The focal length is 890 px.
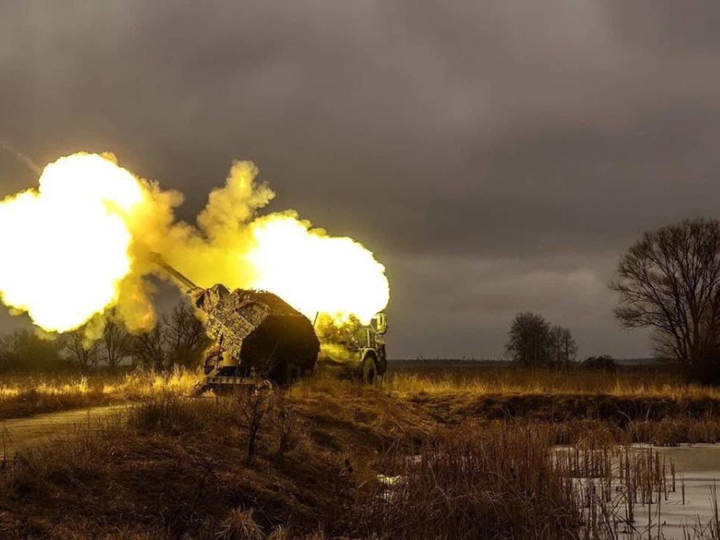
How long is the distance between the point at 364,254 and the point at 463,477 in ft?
58.8

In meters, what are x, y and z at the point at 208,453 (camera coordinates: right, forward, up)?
(-2.60, 15.09, -3.14)

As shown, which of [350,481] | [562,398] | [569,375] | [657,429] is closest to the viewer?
[350,481]

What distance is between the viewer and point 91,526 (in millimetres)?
10885

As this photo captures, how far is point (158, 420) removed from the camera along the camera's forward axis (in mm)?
16487

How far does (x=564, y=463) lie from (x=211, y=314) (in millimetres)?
12896

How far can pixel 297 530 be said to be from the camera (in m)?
13.1

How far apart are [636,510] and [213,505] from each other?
707 cm

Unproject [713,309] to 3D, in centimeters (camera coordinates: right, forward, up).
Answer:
(2323, 5958, -257)

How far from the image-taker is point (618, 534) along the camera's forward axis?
1300 cm

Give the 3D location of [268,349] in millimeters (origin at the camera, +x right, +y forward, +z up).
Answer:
(-2661, 25570, -2294)

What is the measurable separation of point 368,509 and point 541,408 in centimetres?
1844

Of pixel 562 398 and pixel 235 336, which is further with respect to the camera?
pixel 562 398

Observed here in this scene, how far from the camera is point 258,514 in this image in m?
13.4

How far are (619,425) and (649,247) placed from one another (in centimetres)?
3533

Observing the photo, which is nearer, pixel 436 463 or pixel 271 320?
pixel 436 463

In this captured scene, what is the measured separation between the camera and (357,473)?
17566mm

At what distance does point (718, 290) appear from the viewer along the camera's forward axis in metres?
60.4

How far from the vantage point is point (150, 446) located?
14616 millimetres

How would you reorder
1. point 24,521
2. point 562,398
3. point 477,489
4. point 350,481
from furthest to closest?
point 562,398 → point 350,481 → point 477,489 → point 24,521

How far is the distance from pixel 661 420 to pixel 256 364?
14595 millimetres

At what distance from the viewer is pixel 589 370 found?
48.8 metres
